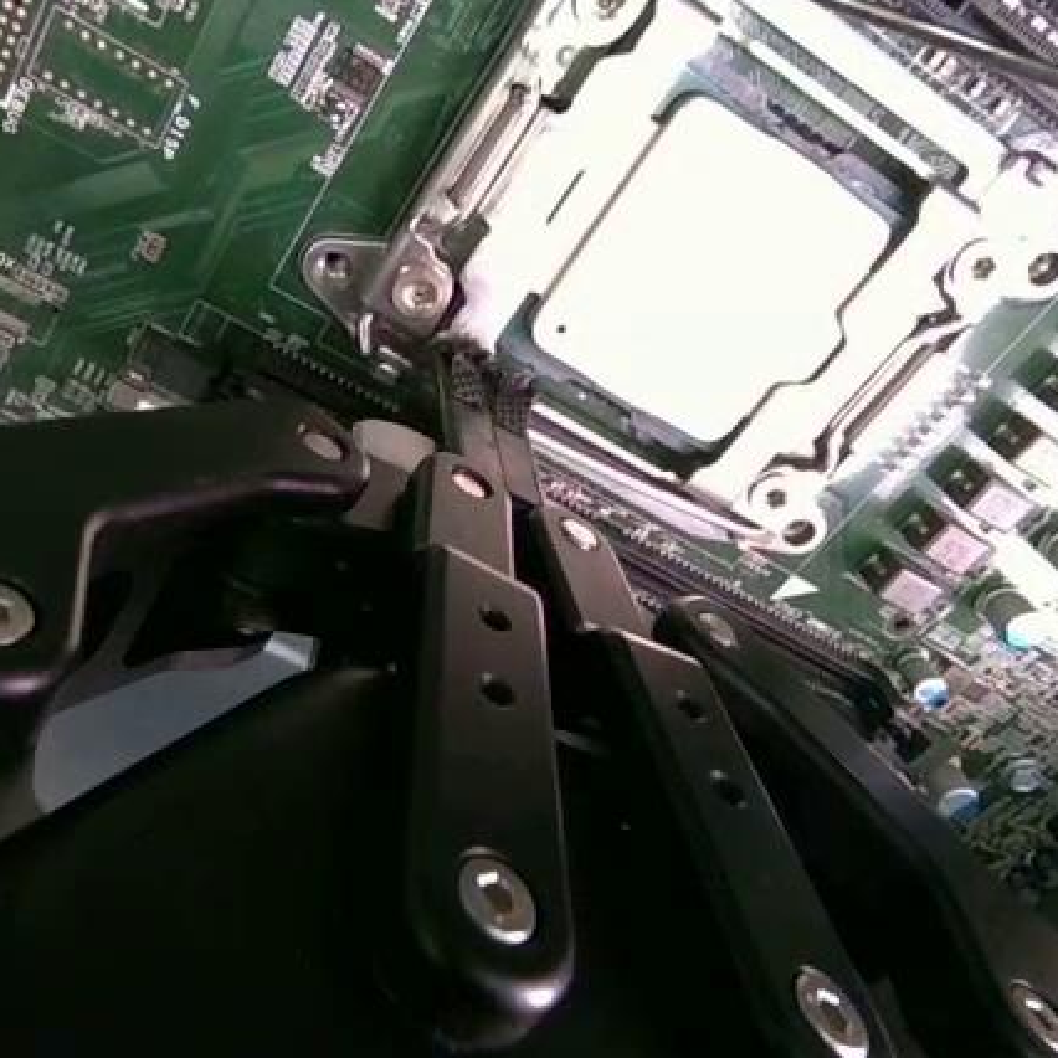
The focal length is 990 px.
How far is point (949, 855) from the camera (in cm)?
9.2
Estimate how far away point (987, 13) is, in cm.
13.1
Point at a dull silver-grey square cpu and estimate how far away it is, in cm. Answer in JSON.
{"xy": [716, 249], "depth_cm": 14.1}
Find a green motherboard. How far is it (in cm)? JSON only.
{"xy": [222, 100], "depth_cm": 13.9}
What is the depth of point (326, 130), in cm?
14.0
